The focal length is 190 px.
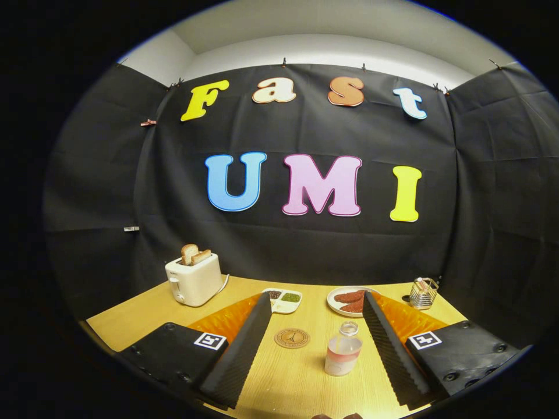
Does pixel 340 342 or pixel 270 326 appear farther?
pixel 270 326

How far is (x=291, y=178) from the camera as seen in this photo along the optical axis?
2.823 feet

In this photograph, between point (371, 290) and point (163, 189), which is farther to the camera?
point (163, 189)

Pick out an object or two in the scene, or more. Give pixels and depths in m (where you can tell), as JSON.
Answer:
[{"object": "wire basket", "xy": [424, 292]}, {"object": "white toaster", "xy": [193, 279], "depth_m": 0.537}, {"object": "round brown coaster", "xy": [292, 337], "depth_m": 0.388}, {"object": "small clear bottle", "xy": [342, 355]}, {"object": "wooden table", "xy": [293, 384]}, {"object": "white divided dish", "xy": [283, 301], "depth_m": 0.598}]

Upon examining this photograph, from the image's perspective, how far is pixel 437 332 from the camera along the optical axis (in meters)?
0.05

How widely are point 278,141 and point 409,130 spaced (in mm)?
716

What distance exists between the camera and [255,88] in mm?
904

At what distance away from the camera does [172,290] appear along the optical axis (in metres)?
0.54

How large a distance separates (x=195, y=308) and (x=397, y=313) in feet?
2.16

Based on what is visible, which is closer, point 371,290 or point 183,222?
point 371,290

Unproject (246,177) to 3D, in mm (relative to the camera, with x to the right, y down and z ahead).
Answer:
(-164, -172, 892)

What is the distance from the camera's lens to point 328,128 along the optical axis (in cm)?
84.2

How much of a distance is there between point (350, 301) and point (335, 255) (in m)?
0.30

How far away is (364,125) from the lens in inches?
32.22

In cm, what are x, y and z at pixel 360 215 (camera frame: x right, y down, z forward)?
(36.6, 3.1, 81.5)

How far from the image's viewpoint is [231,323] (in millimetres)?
93

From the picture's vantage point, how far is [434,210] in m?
0.76

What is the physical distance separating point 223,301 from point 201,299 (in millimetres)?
85
